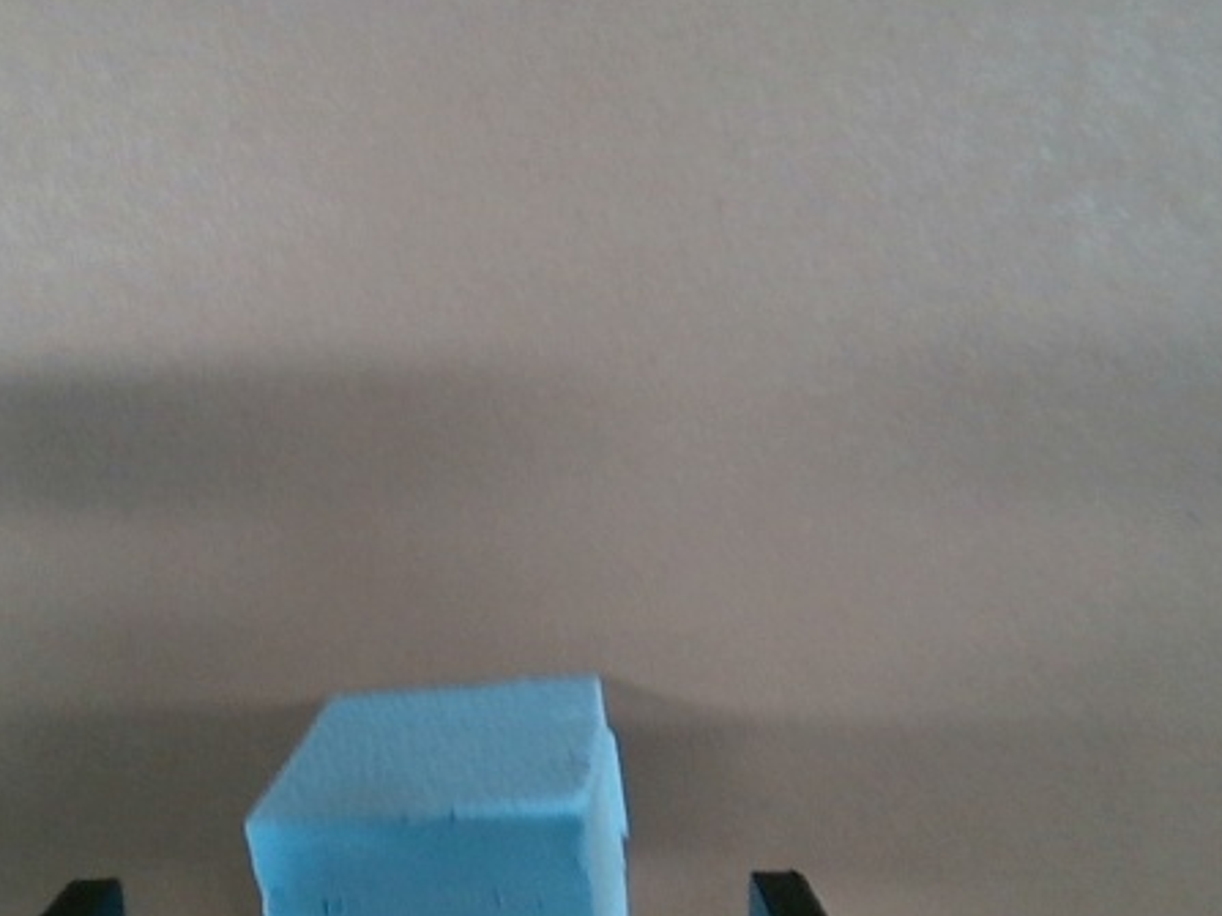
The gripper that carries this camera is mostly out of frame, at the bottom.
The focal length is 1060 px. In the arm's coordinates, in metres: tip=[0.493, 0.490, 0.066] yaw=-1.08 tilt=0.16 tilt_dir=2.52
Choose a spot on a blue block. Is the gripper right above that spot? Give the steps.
Blue block: at (452, 903)
Spot straight below the gripper: (440, 898)
Offset right in the image ≈ 0.003 m
Offset up in the image ≈ 0.001 m
Image right, in the arm's axes = (cos(yaw), sin(yaw)) = (cos(-1.08), sin(-1.08)) = (0.471, -0.882)
Image up, in the arm's axes = (-sin(yaw), cos(yaw)) = (0.882, 0.471)
Move = offset right * image right + offset up * image up = 0.003 * (0.471, -0.882) + 0.001 * (0.882, 0.471) = (0.002, -0.002) m
Goal = tip + move = (0.493, 0.490) + (0.002, -0.002) = (0.495, 0.488) m
Length of the move = sqrt(0.002^2 + (-0.002)^2) = 0.003 m
Lined up (within 0.02 m)? 0.003 < 0.02, so yes
